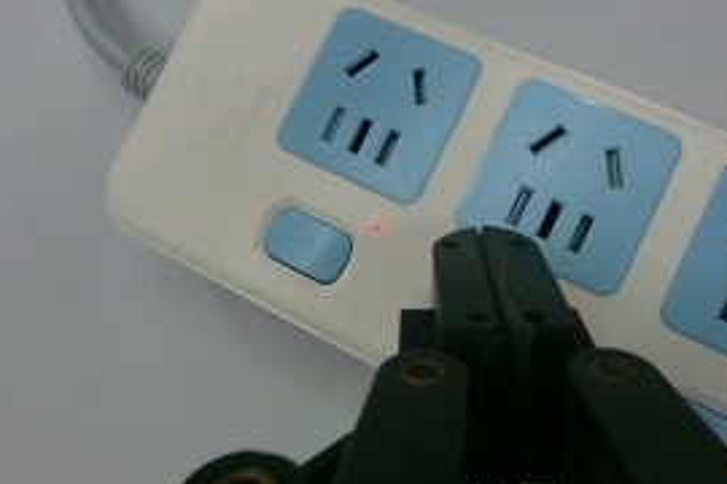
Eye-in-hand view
Input: If this image were displayed mirrored, would the power strip located at [227, 143] show up on the left or right half?
Output: right
Input: If y coordinates were measured upward from the bottom edge of the photo, which of the power strip located at [227, 143] or the blue switch located at [308, 243] would have the smaller y?
Output: the blue switch
